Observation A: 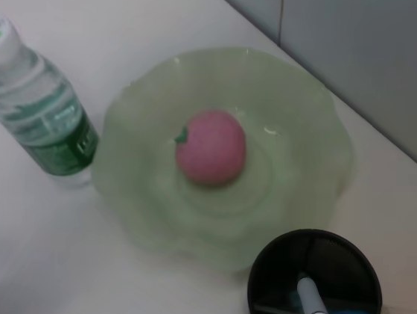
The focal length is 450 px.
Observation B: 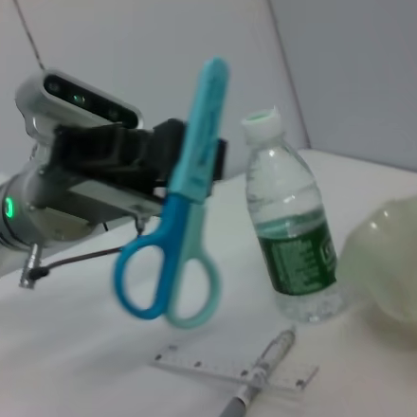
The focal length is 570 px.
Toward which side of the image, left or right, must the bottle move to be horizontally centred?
Left.
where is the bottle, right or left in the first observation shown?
Left.
